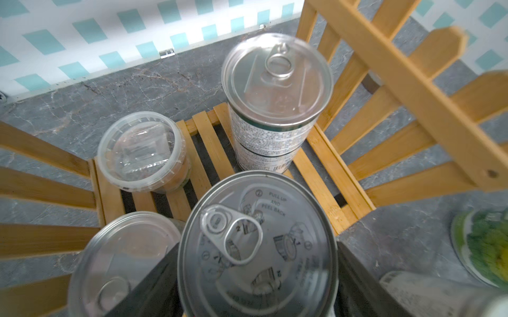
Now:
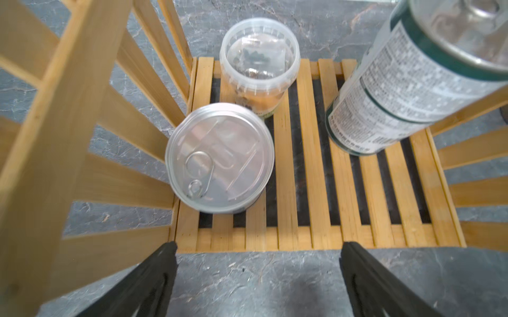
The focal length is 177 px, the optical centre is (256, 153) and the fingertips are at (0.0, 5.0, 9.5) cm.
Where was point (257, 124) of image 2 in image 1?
[159, 220]
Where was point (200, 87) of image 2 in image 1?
[106, 188]
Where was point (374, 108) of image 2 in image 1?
[254, 155]
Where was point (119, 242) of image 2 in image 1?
out of view
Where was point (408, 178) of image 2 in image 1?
[318, 175]
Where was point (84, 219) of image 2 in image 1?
out of view
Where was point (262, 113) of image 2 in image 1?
[177, 185]
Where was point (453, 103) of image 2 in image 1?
[296, 139]
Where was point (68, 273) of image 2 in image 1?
out of view
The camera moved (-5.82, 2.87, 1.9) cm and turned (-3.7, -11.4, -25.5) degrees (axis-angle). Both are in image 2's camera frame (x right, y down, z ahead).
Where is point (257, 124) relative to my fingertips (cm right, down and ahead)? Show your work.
Match in image 1: (159, 220)
Lens distortion: small
Without the rotation = (159, 220) rotated by (3.7, 11.4, 25.5) degrees = (186, 166)
Parallax in x = 186 - 257 = -71 px
Pixels from centre = 186 - 256 = -70 px
Depth = (focal length * move right - pixels from centre * move ahead) / parallax = (177 * (-5.82) - (-70) * 1.9) / (-71) = (-1030.14 - (-133)) / (-71) = -897.14 / (-71) = 12.6 cm
Right of the camera = (x - centre x) * depth / focal length = (257 - 256) * 12.6 / 177 = 0.1 cm
Down from the camera = (y - centre y) * depth / focal length = (124 - 153) * 12.6 / 177 = -2.1 cm
Offset = (right, down, depth) - fingertips = (0.1, -2.1, 12.6) - (0.0, 5.0, 9.5) = (0.1, -7.1, 3.1) cm
Between the fingers? no
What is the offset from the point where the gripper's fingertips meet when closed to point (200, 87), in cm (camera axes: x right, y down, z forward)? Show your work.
Match in image 1: (106, 188)
Lens distortion: small
Without the rotation = (106, 188) rotated by (3.7, 11.4, 25.5) degrees = (159, 121)
Parallax in x = 159 - 200 = -41 px
Pixels from centre = 159 - 256 = -97 px
Depth = (focal length * move right - pixels from centre * move ahead) / parallax = (177 * (-5.82) - (-97) * 1.9) / (-41) = (-1030.14 - (-184.3)) / (-41) = -845.84 / (-41) = 20.6 cm
Right of the camera ≈ -6.5 cm
Down from the camera ≈ -7.2 cm
Offset = (right, down, depth) - fingertips = (-6.5, -7.2, 20.6) - (0.0, 5.0, 9.5) = (-6.5, -12.2, 11.1) cm
Between the fingers? no
